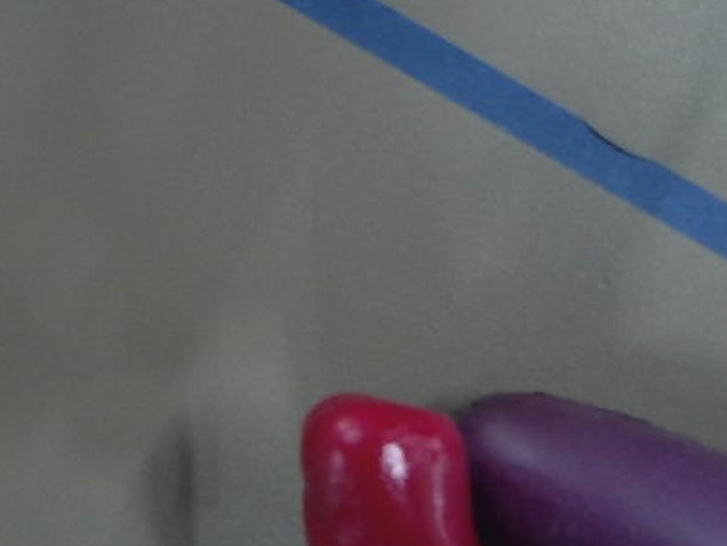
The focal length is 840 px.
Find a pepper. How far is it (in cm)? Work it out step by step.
Pixel: (384, 463)
Endpoints: (304, 494), (469, 494)
Size in pixels = 469 - 304 = 165 px
True size ≈ 2.7 cm
Distance = focal length × true size / size in pixels = 840 × 2.7 / 165 = 13.7 cm
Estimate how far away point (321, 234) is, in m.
0.17
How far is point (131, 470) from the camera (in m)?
0.17
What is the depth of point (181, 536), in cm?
16.6
